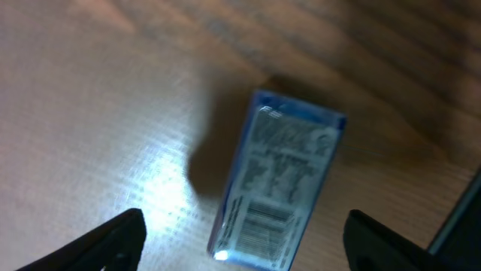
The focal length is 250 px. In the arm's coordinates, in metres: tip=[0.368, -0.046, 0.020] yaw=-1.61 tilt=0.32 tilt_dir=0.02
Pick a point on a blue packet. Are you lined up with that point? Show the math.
Blue packet: pixel (282, 184)
Spot straight below the gripper: (240, 212)
Offset right in the image ≈ 0.017 m
Offset up in the image ≈ 0.014 m
Image right, in the arm's axes = (cos(yaw), sin(yaw)) = (cos(-1.61), sin(-1.61)) = (-0.039, -0.999)
Image up, in the arm's axes = (-sin(yaw), cos(yaw)) = (0.999, -0.039)
Move = offset right * image right + offset up * image up = 0.017 * (-0.039, -0.999) + 0.014 * (0.999, -0.039) = (0.013, -0.018) m
New position = tip + move = (0.368, -0.046) + (0.013, -0.018) = (0.381, -0.064) m
Distance to move = sqrt(0.013^2 + (-0.018)^2) = 0.022 m
Lined up (within 0.02 m)? 0.022 >= 0.02, so no
